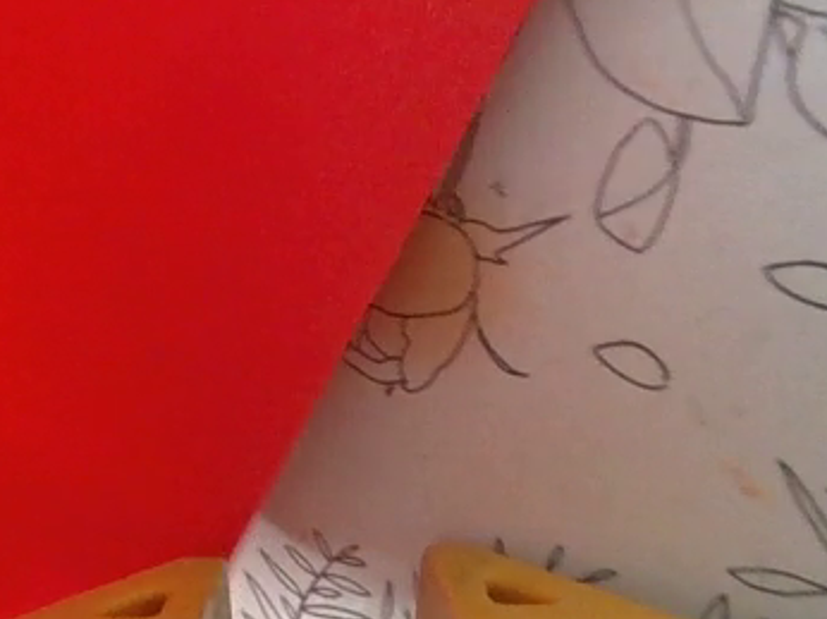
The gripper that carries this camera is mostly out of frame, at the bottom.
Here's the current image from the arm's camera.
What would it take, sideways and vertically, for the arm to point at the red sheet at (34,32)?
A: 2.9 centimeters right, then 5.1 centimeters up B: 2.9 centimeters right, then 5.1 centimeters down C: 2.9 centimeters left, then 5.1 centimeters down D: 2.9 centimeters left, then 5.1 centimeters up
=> D
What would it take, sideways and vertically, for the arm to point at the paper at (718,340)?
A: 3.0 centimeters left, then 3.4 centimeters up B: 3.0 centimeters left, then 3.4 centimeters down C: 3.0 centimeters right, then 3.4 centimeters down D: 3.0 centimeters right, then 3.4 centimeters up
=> D
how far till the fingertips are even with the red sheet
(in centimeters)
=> 2.1 centimeters
